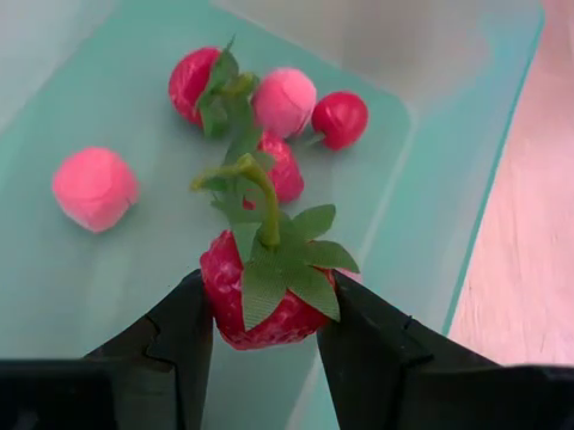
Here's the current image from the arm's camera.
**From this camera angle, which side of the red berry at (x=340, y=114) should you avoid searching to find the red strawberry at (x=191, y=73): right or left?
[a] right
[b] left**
[a]

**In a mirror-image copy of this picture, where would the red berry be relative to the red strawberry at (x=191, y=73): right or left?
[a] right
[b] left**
[b]

